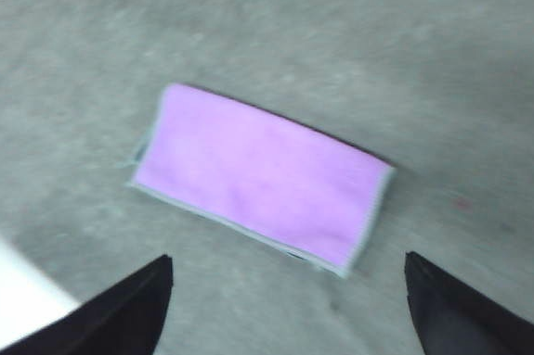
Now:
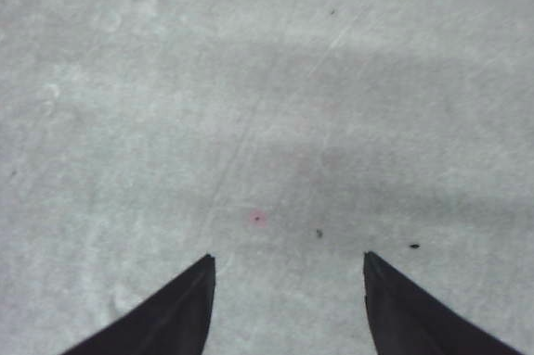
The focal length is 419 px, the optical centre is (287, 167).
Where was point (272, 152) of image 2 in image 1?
[489, 161]
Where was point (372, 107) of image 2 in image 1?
out of view
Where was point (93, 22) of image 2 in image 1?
[375, 34]
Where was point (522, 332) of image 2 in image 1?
out of view
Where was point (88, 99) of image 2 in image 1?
[360, 89]
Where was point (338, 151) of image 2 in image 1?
out of view
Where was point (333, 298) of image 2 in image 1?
[508, 278]
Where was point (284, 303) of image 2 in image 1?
[469, 269]
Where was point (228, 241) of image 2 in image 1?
[438, 214]
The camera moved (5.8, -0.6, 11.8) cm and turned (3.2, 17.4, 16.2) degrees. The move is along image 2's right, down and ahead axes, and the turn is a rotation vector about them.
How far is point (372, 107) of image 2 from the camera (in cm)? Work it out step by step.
Match in image 1: out of view, so can't triangulate
Depth ≈ 25.6 cm
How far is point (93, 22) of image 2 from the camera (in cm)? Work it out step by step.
Match in image 1: (375, 34)
Lens distortion: small
Without the rotation = (375, 34) rotated by (-3.2, -17.4, -16.2) degrees = (211, 59)
Disparity in x = 211 - 93 = 118 px
Pixels from centre = 211 - 287 = -76 px
Depth = (focal length × move right - pixels from centre × move ahead) / disparity = (419 × 5.8 - (-76) × 11.8) / 118 = (2430.2 - (-896.8)) / 118 = 3327 / 118 = 28.2 cm
